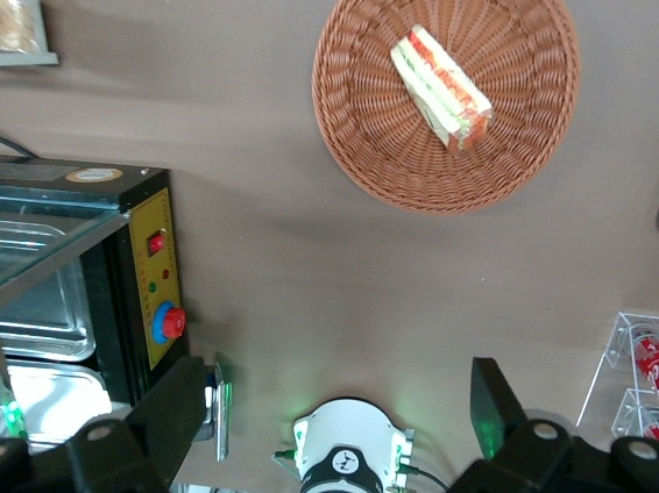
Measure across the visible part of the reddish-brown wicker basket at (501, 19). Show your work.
Real size: about 28.9 cm
Opposite edges: (313, 76), (579, 76)
Size in the image = 579 - 313 = 266 px
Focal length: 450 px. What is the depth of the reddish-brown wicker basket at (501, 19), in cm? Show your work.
Depth = focal length * real size / size in the image = 450 * 28.9 / 266 = 48.9 cm
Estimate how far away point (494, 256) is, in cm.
63.0
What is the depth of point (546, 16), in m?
0.477
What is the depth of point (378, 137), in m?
0.565
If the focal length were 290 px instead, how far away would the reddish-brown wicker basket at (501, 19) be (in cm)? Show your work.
Depth = focal length * real size / size in the image = 290 * 28.9 / 266 = 31.5 cm
